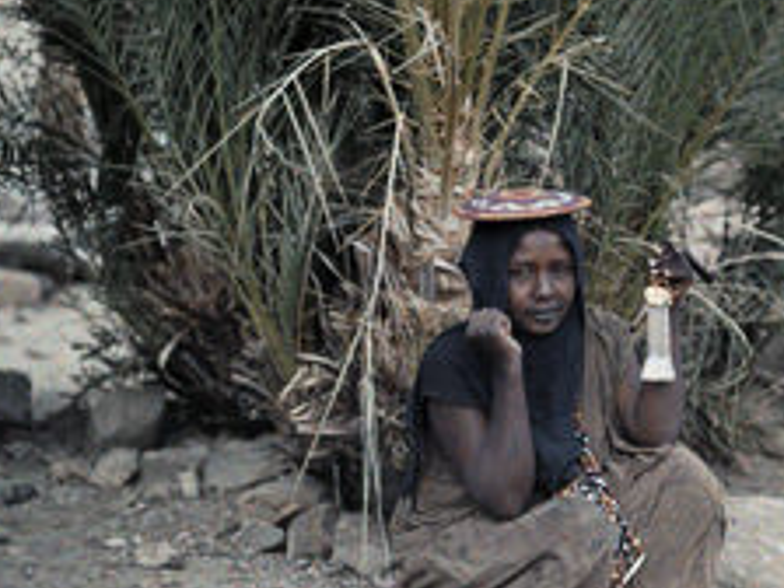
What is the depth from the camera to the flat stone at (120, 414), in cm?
585.9
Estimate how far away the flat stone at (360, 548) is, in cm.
488.7
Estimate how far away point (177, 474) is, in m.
5.590
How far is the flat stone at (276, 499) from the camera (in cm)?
525.0
